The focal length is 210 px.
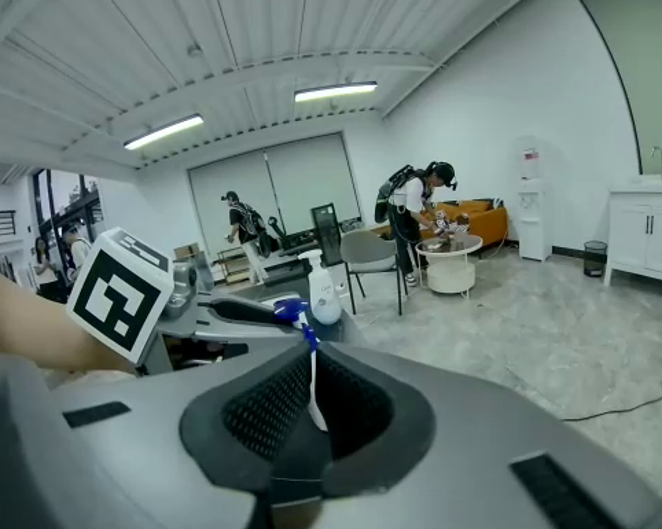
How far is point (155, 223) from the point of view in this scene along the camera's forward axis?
3.52 m

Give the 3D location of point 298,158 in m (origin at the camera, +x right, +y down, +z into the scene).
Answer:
(-0.647, -2.181, 3.904)

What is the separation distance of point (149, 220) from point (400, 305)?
497.7 cm

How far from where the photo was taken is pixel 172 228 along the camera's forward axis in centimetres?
364.5

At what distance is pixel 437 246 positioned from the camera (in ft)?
6.11

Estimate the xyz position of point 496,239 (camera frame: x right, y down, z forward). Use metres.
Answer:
(2.304, -0.283, 2.499)

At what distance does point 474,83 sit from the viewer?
1.97 metres

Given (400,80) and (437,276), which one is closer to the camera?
(437,276)

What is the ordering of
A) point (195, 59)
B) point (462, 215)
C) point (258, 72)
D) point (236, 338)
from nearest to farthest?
1. point (236, 338)
2. point (195, 59)
3. point (258, 72)
4. point (462, 215)

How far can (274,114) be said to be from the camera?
318.2 centimetres

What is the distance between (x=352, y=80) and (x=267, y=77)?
153.8 centimetres

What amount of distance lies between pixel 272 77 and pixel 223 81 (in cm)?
63.9

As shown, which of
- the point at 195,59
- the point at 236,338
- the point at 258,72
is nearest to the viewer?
the point at 236,338

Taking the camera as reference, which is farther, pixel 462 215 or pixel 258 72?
pixel 462 215

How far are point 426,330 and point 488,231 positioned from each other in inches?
74.46

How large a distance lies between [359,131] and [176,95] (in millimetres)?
3558

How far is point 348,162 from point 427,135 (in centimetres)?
170.1

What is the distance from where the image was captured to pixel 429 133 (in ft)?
10.59

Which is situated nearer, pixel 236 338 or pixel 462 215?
pixel 236 338

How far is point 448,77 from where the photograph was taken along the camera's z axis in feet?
7.50

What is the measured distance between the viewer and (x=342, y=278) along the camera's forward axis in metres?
3.13

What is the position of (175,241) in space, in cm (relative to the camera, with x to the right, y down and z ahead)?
(-331.1, -42.7, 371.0)

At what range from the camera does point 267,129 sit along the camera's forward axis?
3.62 meters
